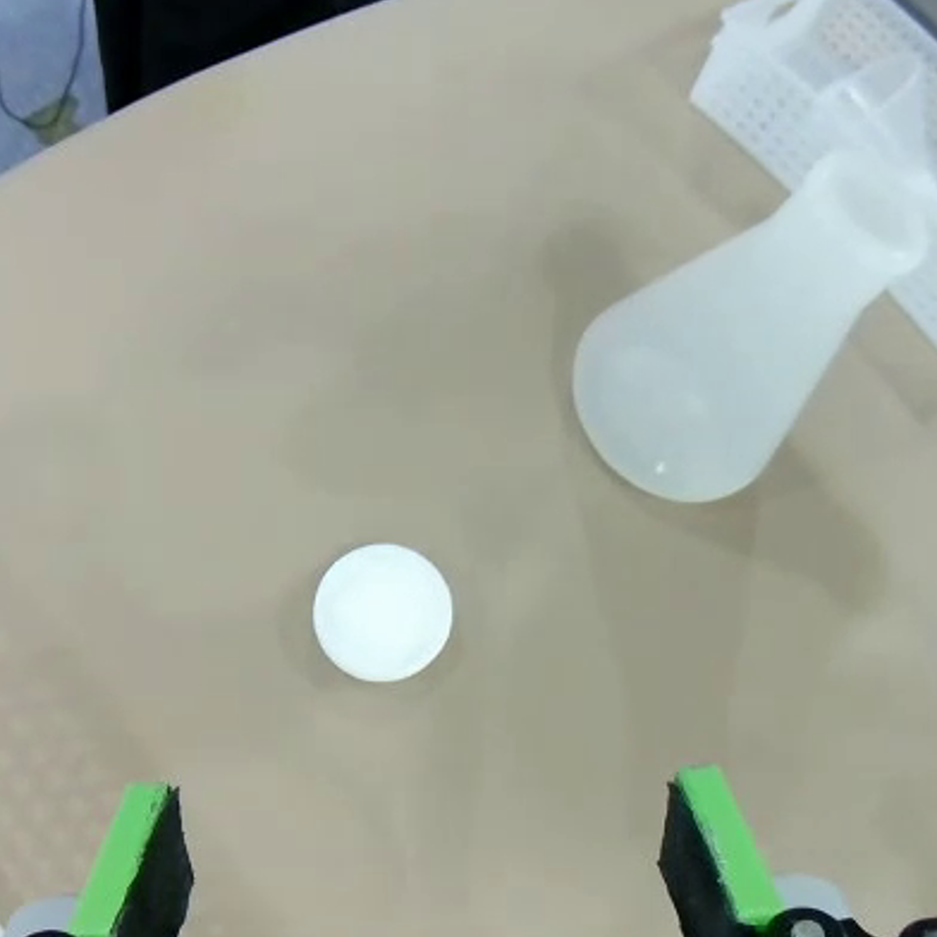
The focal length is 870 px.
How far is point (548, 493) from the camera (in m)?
0.371
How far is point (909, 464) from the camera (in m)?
0.431
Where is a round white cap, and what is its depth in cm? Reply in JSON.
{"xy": [386, 601], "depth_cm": 33.4}
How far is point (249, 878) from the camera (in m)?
0.299
